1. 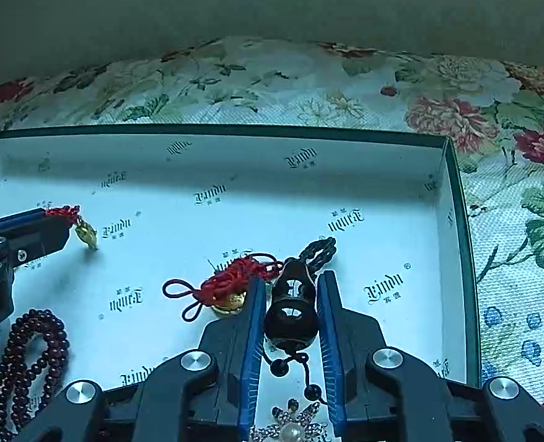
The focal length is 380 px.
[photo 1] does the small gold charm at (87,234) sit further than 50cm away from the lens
No.
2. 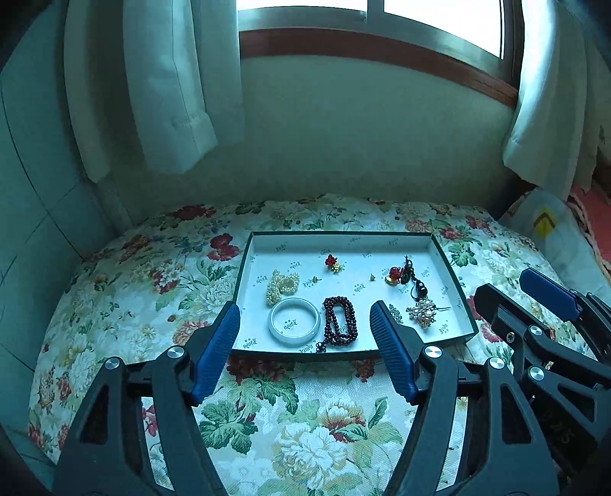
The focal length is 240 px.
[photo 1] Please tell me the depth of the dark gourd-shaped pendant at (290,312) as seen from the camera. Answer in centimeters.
11.3cm.
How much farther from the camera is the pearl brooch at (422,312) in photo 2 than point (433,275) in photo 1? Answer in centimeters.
12.8cm.
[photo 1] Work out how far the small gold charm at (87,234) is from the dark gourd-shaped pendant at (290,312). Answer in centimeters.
13.3cm.
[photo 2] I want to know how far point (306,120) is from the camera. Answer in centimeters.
48.6cm.
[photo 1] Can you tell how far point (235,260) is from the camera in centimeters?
17.2cm.
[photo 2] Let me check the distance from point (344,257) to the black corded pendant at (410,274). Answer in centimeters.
11.5cm.
